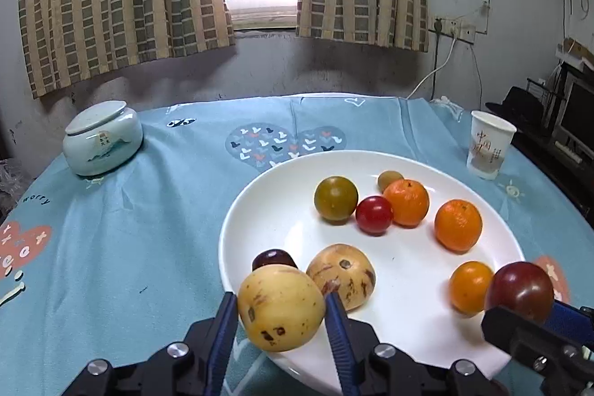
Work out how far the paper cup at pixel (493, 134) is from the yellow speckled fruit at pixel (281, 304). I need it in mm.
approximately 354 mm

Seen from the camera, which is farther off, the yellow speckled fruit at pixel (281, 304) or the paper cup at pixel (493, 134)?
the paper cup

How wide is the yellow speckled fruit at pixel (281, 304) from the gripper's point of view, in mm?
approximately 34 mm

